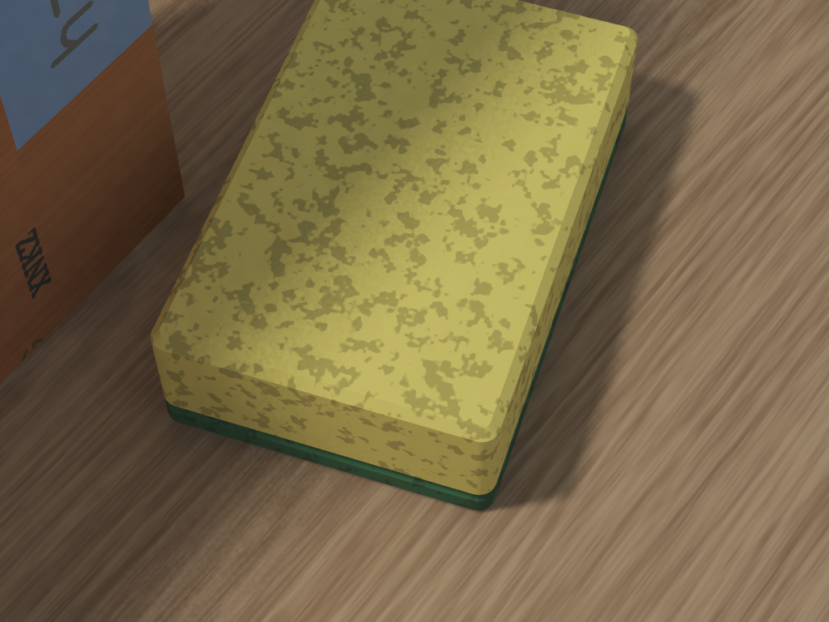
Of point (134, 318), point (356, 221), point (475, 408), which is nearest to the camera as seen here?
point (475, 408)

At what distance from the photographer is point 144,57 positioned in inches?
14.59

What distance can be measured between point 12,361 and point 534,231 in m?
0.117

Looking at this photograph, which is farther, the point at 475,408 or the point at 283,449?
the point at 283,449

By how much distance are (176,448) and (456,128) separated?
91 mm

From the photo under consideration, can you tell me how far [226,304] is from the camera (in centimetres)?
36.2

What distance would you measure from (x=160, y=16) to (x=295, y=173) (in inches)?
3.53

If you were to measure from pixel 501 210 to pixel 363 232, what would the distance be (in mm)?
29

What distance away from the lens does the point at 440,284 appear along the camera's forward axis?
1.195 ft

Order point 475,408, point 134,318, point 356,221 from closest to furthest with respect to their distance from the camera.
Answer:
point 475,408, point 356,221, point 134,318

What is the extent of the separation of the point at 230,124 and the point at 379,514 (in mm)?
110

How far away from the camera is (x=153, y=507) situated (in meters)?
0.373

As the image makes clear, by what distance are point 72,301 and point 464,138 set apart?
0.094m

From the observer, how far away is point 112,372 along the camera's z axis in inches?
15.38

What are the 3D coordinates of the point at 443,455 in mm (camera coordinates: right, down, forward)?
(6, 29, 356)

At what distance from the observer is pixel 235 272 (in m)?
0.366

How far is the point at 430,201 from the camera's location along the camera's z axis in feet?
1.233

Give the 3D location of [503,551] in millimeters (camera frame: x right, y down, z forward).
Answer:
(18, 49, 367)

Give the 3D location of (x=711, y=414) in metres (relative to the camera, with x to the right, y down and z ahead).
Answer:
(0.064, 0.022, 0.384)

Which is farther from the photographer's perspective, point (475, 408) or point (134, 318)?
point (134, 318)

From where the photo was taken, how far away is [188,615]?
359 mm

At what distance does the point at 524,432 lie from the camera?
1.253ft
